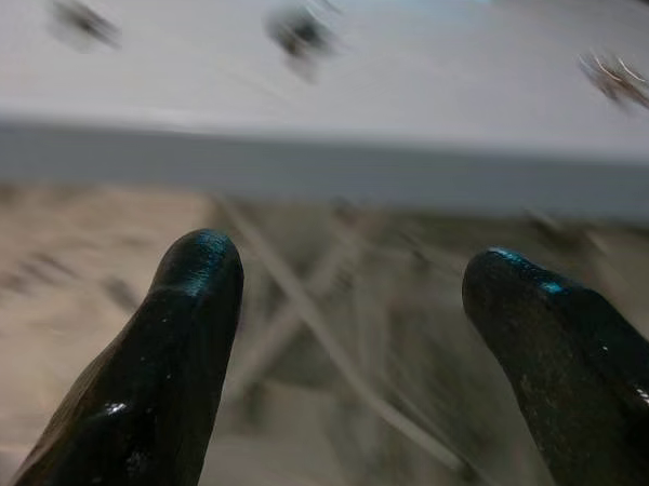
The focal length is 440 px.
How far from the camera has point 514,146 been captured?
0.231 meters

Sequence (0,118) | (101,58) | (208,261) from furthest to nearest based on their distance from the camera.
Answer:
1. (101,58)
2. (0,118)
3. (208,261)

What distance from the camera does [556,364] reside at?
2.80 inches

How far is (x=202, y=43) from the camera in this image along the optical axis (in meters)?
0.307

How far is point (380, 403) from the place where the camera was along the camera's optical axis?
30.94 inches

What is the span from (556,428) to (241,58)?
11.07 inches

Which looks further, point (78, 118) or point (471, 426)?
point (471, 426)

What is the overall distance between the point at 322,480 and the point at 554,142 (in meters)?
0.762

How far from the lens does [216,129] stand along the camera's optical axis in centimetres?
22.4

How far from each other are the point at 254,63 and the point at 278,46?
0.033m

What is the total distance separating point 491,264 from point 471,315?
16 millimetres

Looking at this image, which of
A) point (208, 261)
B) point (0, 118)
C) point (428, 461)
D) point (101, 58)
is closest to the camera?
point (208, 261)

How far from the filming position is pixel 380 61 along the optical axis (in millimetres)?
301

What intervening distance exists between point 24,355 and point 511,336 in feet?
3.484

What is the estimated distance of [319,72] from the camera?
0.282 m

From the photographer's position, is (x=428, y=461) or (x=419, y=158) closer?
(x=419, y=158)

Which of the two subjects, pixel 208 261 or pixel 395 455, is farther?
pixel 395 455

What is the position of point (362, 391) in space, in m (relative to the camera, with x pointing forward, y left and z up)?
(0.764, -0.067, -0.258)

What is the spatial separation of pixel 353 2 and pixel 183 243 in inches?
14.72

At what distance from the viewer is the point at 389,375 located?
0.928m

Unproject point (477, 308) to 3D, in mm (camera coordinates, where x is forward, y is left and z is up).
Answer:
(101, -35, -15)

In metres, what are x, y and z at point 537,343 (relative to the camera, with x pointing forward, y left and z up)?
(0.077, -0.037, -0.018)

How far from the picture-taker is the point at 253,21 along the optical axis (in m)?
0.345
